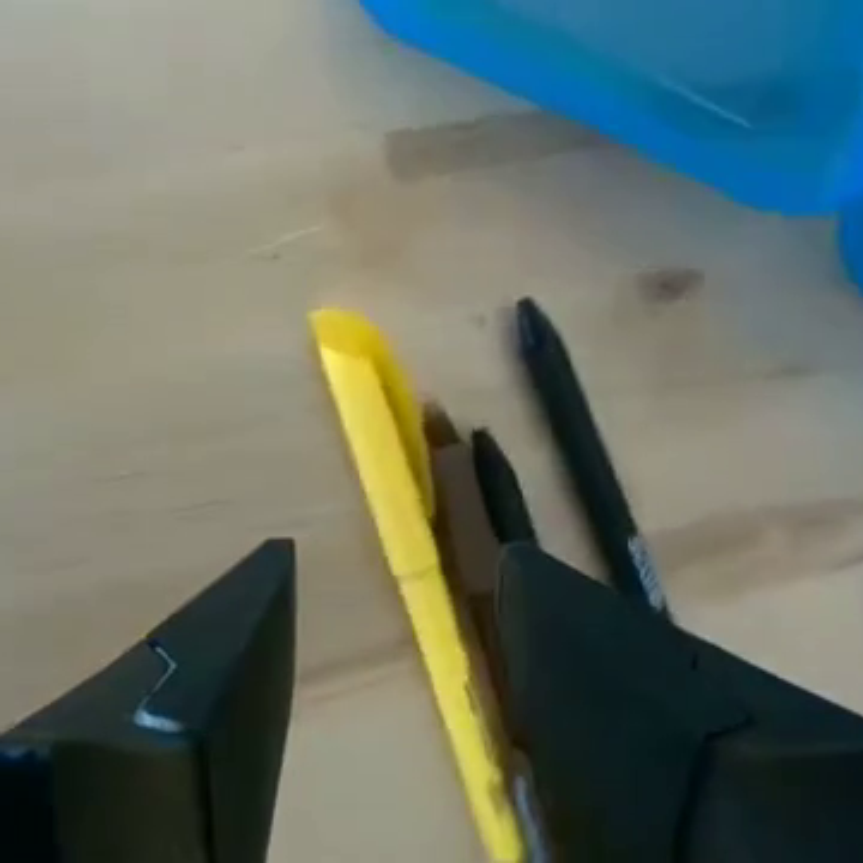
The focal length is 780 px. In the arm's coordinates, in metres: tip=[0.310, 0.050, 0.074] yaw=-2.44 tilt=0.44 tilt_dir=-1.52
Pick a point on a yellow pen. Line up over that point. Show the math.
Yellow pen: pixel (399, 518)
Where the gripper would land: (284, 521)
Error right in the picture ≈ 0.025 m
Error up in the picture ≈ 0.001 m
Picture right, in the arm's axes = (cos(yaw), sin(yaw)) = (cos(-2.44), sin(-2.44)) = (-0.764, -0.645)
Picture up, in the arm's axes = (-sin(yaw), cos(yaw)) = (0.645, -0.764)
Move = error right × picture right + error up × picture up = 0.025 × (-0.764, -0.645) + 0.001 × (0.645, -0.764) = (-0.018, -0.017) m
Goal = tip + move = (0.310, 0.050) + (-0.018, -0.017) = (0.292, 0.033) m
Distance to move = √((-0.018)² + (-0.017)²) = 0.025 m
Lined up already (within 0.02 m)? 0.025 ≥ 0.02, so no
